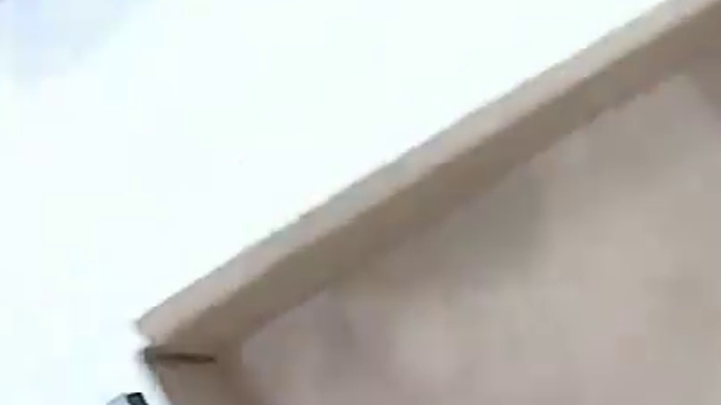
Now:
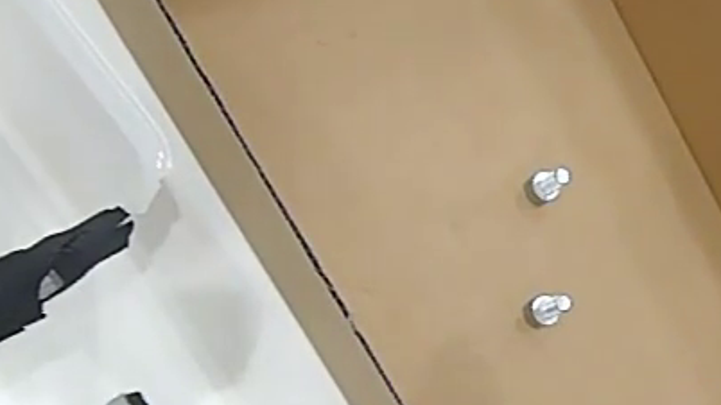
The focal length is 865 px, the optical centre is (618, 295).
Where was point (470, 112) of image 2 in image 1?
out of view
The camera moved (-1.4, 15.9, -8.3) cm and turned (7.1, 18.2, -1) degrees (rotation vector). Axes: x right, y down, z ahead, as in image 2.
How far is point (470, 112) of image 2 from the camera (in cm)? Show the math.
Match in image 1: out of view, so can't triangulate
Estimated depth ≈ 35.8 cm
